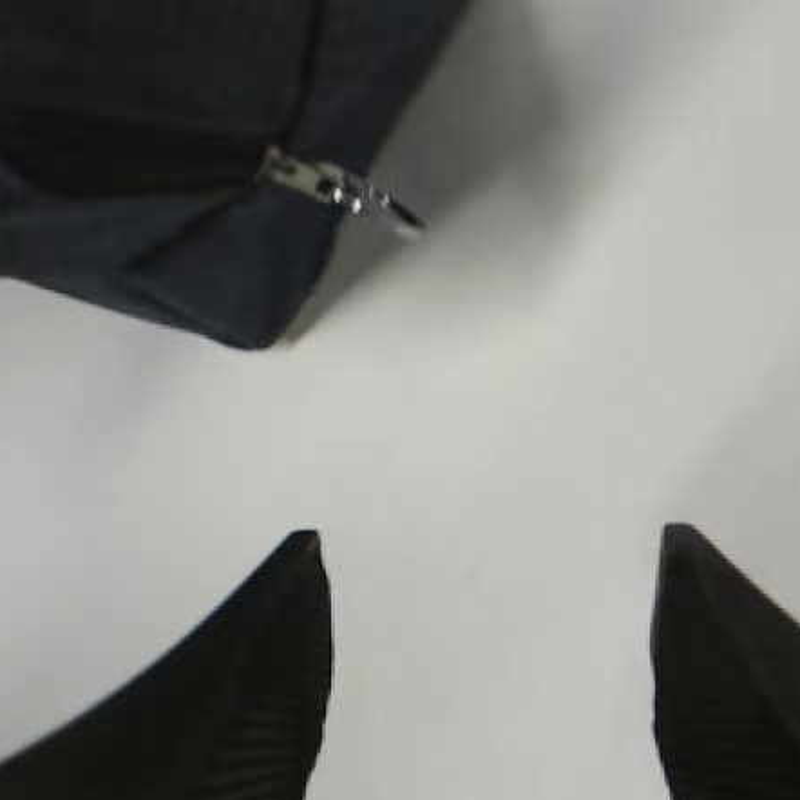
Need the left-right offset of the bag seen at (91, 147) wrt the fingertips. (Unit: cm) left: 5.7
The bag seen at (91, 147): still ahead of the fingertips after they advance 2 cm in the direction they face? yes
